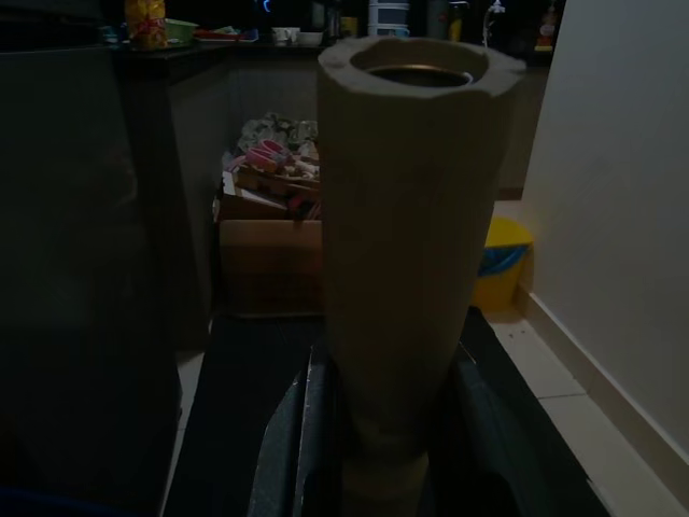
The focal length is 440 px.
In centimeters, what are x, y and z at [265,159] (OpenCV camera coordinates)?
(-23.9, -28.2, 132.6)

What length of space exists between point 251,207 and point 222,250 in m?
0.154

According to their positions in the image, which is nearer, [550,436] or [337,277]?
[337,277]

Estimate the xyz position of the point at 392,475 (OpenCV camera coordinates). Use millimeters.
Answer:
(10, 47, 92)

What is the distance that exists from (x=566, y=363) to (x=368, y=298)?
52.04 inches

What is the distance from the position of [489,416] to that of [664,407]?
1.095 m

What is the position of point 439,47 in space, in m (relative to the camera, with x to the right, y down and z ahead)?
(0.015, -0.033, 0.071)

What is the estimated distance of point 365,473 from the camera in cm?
9.2

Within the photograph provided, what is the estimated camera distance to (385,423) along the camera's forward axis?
82mm

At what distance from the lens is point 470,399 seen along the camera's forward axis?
74mm

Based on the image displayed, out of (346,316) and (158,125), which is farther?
(158,125)

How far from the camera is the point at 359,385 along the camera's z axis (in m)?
0.078

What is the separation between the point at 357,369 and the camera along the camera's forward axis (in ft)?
0.250

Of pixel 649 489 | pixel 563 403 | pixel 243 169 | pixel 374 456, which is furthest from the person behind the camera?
pixel 243 169

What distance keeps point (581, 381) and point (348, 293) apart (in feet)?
4.213

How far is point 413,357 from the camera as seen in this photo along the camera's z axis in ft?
0.236

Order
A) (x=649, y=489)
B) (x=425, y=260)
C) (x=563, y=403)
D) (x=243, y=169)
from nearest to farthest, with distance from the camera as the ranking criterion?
(x=425, y=260) → (x=649, y=489) → (x=563, y=403) → (x=243, y=169)

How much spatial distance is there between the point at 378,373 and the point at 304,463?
1.9 cm

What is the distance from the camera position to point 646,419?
0.942 metres

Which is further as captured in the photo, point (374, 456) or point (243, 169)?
point (243, 169)

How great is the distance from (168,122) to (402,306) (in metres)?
0.992

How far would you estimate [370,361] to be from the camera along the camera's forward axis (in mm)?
74

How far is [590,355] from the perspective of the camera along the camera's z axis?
111.5cm
